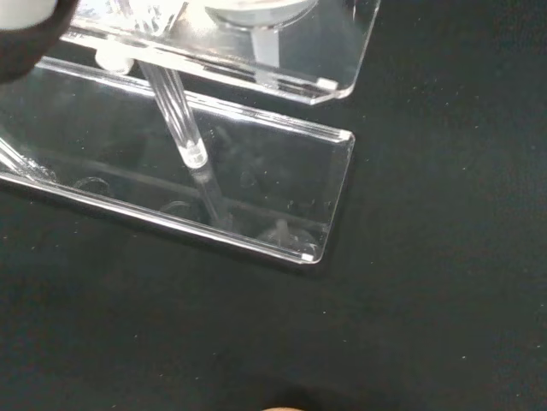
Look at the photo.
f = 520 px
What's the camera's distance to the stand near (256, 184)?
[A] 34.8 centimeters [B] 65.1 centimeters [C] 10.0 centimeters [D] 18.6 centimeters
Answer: [A]
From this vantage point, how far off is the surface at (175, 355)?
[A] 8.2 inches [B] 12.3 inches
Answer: [B]
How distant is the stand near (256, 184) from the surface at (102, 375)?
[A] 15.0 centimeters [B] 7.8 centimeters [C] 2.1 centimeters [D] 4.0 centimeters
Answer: [A]
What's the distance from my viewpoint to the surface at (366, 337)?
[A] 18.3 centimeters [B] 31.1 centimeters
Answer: [B]
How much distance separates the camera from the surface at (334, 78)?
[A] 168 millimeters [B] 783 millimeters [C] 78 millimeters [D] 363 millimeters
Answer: [A]
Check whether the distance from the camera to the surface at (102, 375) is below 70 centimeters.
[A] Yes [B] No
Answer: [A]
